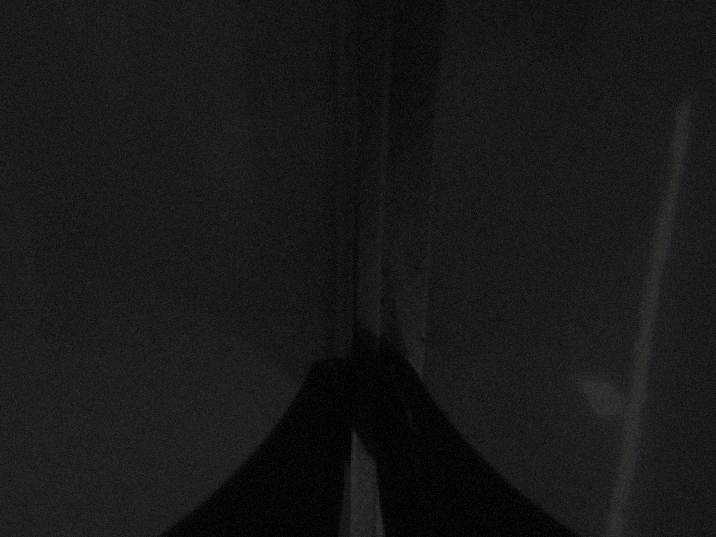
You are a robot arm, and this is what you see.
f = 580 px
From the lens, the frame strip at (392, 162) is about 105 millimeters away.
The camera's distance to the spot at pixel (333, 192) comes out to 114 millimeters.
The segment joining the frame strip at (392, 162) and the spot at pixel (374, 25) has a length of 23 millimeters.
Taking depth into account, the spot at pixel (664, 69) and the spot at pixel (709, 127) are 17 millimeters apart.
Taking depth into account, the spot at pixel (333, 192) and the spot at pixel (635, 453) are 99 millimeters apart.
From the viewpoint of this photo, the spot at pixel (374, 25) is 98 millimeters away.
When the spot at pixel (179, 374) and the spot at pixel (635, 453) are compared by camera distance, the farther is the spot at pixel (635, 453).
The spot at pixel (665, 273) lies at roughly 128 millimeters from the camera.
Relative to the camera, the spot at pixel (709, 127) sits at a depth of 118 millimeters.
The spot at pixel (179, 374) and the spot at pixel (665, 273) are 105 millimeters apart.
